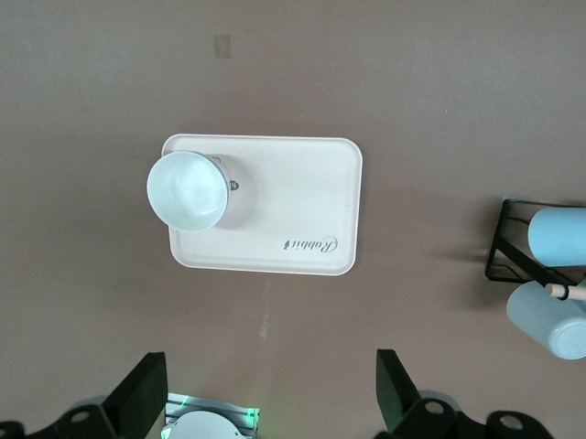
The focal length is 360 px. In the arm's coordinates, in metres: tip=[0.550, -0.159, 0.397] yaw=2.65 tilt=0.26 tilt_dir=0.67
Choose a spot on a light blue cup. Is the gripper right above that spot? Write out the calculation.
Light blue cup: pixel (556, 237)
Going straight down, the gripper lands at: (316, 179)
Error right in the picture ≈ 0.289 m
Error up in the picture ≈ -0.045 m
Picture right, in the arm's axes = (cos(yaw), sin(yaw)) = (cos(2.65), sin(2.65)) = (-0.882, 0.472)
Picture up, in the arm's axes = (-sin(yaw), cos(yaw)) = (-0.472, -0.882)
Move = error right × picture right + error up × picture up = 0.289 × (-0.882, 0.472) + (-0.045) × (-0.472, -0.882) = (-0.234, 0.176) m
New position = tip + move = (0.550, -0.159) + (-0.234, 0.176) = (0.316, 0.017) m
Distance to move = √((-0.234)² + 0.176²) = 0.293 m
Lined up (within 0.02 m)? 0.293 ≥ 0.02, so no
